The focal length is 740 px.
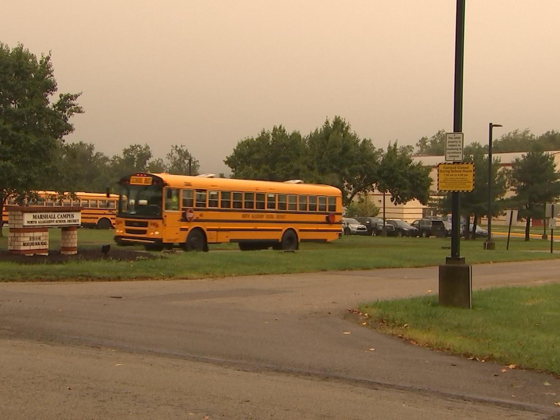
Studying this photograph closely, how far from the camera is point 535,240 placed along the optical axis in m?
54.1

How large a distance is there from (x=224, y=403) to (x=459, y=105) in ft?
26.6

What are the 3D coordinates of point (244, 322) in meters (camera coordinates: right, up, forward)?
(-0.55, -1.70, 11.28)

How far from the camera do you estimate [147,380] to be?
24.2 ft

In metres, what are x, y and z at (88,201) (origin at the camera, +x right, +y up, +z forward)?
(-14.97, 0.68, 58.05)

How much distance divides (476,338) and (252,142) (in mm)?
44777

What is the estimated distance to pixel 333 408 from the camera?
669 cm

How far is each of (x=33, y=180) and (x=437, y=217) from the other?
3801 centimetres

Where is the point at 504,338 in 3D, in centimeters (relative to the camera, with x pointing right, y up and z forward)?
(310, -177, 1032)

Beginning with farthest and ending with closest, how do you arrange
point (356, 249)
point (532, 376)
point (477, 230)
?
point (477, 230) > point (356, 249) > point (532, 376)

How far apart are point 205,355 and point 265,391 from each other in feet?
6.00

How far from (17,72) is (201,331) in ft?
98.9

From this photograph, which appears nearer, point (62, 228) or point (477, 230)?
point (62, 228)

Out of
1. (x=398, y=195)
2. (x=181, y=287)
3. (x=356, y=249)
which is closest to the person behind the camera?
(x=181, y=287)

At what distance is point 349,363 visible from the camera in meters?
8.77

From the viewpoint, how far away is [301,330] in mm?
10867

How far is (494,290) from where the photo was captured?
16291mm

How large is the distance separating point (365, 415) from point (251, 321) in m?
5.03

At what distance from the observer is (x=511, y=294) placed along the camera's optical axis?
15473 mm

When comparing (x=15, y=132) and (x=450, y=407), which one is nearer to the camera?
(x=450, y=407)

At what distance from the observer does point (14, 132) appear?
35.6m

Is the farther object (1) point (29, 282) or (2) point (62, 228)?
(2) point (62, 228)

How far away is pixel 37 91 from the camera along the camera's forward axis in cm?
3688
